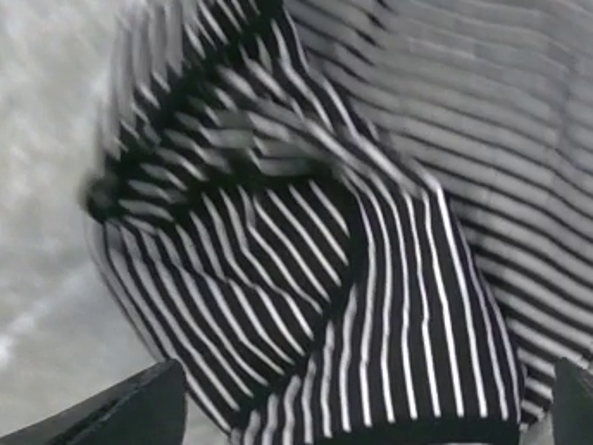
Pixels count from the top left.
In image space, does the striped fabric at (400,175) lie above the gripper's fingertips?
Yes.

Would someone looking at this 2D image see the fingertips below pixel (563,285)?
Yes.

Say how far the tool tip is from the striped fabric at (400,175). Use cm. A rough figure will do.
18 cm in a straight line.

